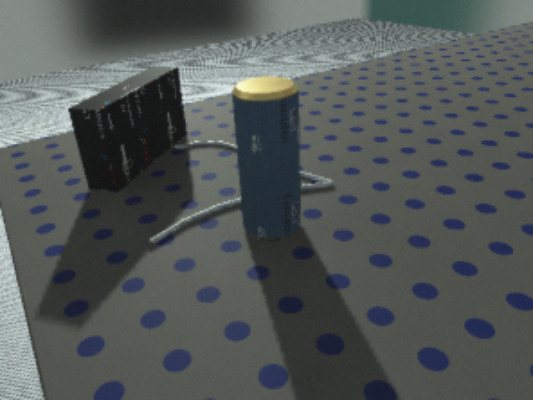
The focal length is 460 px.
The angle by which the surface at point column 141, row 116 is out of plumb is 0°.
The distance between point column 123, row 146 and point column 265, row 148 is 21.0 cm.
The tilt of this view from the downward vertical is 60°.
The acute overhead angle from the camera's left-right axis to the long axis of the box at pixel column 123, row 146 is 72°.
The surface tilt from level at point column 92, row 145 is 90°.
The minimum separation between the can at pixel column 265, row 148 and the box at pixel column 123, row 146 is 15.9 cm.
